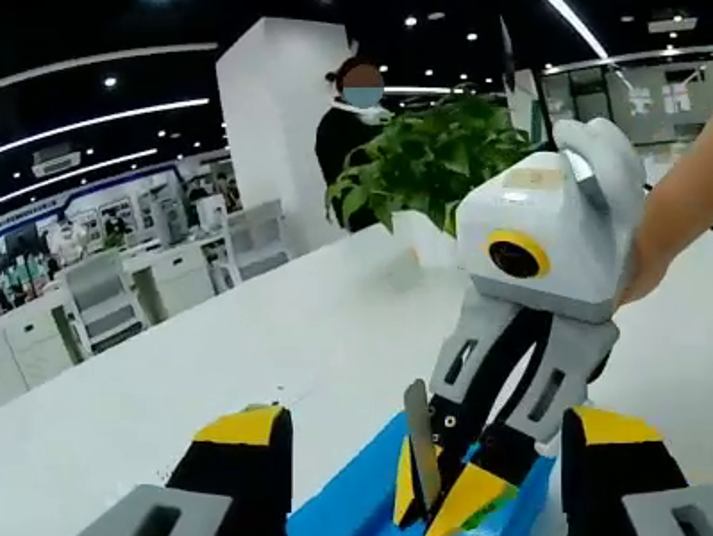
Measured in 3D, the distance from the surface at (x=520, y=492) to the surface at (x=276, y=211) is 264.3 centimeters.
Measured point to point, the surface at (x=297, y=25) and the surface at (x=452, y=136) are 325.7 centimeters apart.
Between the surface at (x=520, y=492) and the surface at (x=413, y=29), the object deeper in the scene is the surface at (x=413, y=29).
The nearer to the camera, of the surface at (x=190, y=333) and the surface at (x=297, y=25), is the surface at (x=190, y=333).
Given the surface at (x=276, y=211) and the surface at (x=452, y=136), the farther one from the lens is the surface at (x=276, y=211).
